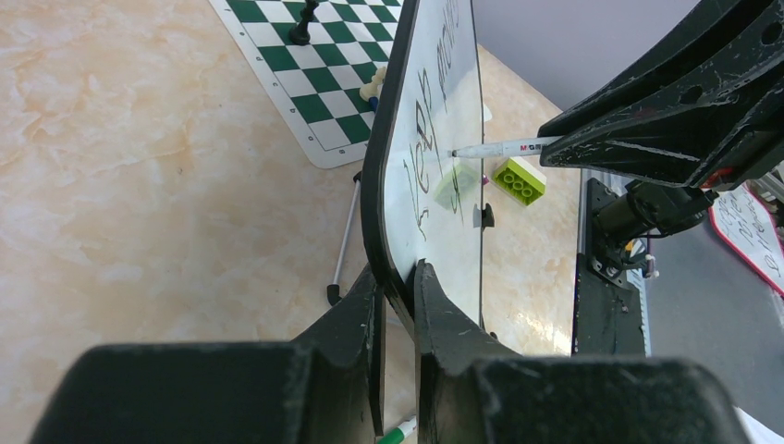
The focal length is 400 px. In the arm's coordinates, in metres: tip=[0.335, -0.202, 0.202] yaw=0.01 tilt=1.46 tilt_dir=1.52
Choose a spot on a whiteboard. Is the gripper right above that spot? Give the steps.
Whiteboard: pixel (420, 184)
Going straight down, the gripper lands at: (398, 274)
Error right in the image ~ 0.001 m
Error up in the image ~ 0.032 m
Image right, in the arm's axes = (cos(yaw), sin(yaw)) = (cos(0.01), sin(0.01)) = (1.000, 0.010)
Image up, in the arm's axes = (-sin(yaw), cos(yaw)) = (-0.010, 1.000)
Move = error right * image right + error up * image up = 0.001 * (1.000, 0.010) + 0.032 * (-0.010, 1.000) = (0.001, 0.032) m
Goal = tip + move = (0.335, -0.202) + (0.001, 0.032) = (0.336, -0.170) m
Distance to move = sqrt(0.001**2 + 0.032**2) = 0.032 m
Lined up (within 0.02 m)? 0.032 >= 0.02, so no
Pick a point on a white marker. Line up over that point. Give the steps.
White marker: pixel (526, 147)
Going straight down, the gripper lands at: (398, 274)
Error right in the image ~ 0.086 m
Error up in the image ~ 0.102 m
Image right, in the arm's axes = (cos(yaw), sin(yaw)) = (cos(0.01), sin(0.01)) = (1.000, 0.010)
Image up, in the arm's axes = (-sin(yaw), cos(yaw)) = (-0.010, 1.000)
Move = error right * image right + error up * image up = 0.086 * (1.000, 0.010) + 0.102 * (-0.010, 1.000) = (0.085, 0.103) m
Goal = tip + move = (0.335, -0.202) + (0.085, 0.103) = (0.420, -0.099) m
Distance to move = sqrt(0.085**2 + 0.103**2) = 0.134 m
Lined up already (within 0.02 m)? 0.134 >= 0.02, so no
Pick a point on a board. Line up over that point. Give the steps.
Board: pixel (314, 74)
Going straight down, the gripper lands at: (398, 274)
Error right in the image ~ -0.019 m
Error up in the image ~ 0.335 m
Image right, in the arm's axes = (cos(yaw), sin(yaw)) = (cos(0.01), sin(0.01)) = (1.000, 0.010)
Image up, in the arm's axes = (-sin(yaw), cos(yaw)) = (-0.010, 1.000)
Move = error right * image right + error up * image up = -0.019 * (1.000, 0.010) + 0.335 * (-0.010, 1.000) = (-0.022, 0.335) m
Goal = tip + move = (0.335, -0.202) + (-0.022, 0.335) = (0.313, 0.133) m
Distance to move = sqrt((-0.022)**2 + 0.335**2) = 0.336 m
Lined up already (within 0.02 m)? 0.336 >= 0.02, so no
